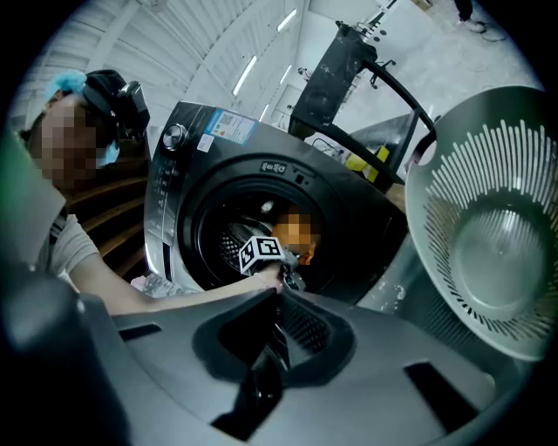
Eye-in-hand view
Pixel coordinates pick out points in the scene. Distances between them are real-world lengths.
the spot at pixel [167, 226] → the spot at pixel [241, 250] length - 8.9 inches
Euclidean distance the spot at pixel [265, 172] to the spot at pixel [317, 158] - 4.9 inches
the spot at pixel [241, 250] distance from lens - 12.1 inches
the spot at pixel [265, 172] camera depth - 11.3 inches
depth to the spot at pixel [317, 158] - 11.0 inches
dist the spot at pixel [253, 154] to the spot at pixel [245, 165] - 1.2 inches
